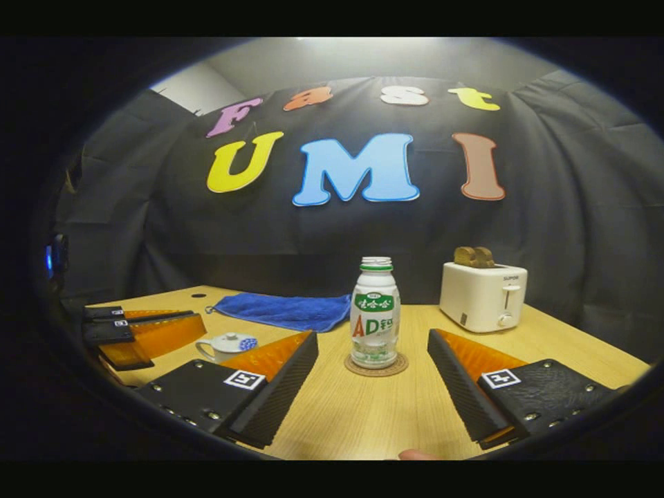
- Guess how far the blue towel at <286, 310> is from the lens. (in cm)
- around 43.8 centimetres
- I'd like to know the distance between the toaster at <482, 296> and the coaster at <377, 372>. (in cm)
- around 24.9 centimetres
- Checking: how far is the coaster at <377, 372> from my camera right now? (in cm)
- around 23.9 centimetres
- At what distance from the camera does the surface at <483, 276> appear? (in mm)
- around 306 millimetres
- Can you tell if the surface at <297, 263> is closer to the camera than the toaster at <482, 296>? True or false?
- false
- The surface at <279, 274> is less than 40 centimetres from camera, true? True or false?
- false
